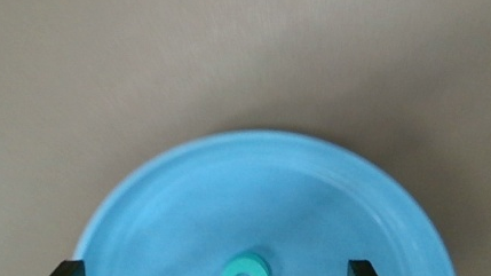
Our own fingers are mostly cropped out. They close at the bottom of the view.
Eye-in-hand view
In the wrist camera image, the vertical offset of the blue plate @ (290,198) from the gripper's pointing line is 0.5cm up.
To line the gripper up with the blue plate @ (290,198), it needs to move 3.3cm to the right.
The approach-axis offset between the TCP and the blue plate @ (290,198) is 7.0cm.
